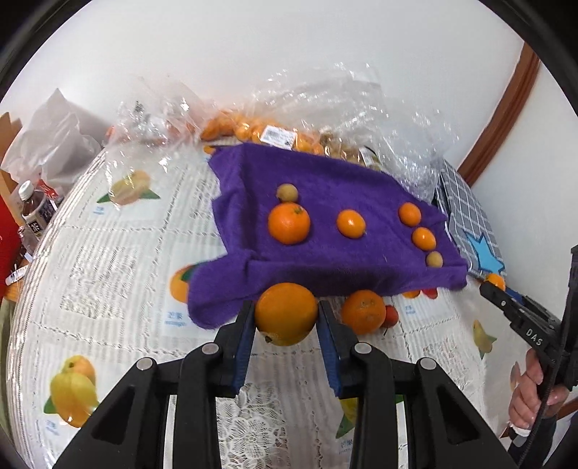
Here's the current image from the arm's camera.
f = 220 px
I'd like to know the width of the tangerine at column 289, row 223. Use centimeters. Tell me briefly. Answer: 4.2 centimeters or so.
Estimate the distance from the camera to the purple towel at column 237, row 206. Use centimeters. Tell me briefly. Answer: I'd say 20.0 centimeters.
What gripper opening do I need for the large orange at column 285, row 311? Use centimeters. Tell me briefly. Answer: 3.1 centimeters wide.
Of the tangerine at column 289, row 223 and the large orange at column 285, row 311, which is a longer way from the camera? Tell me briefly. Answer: The tangerine sits farther back.
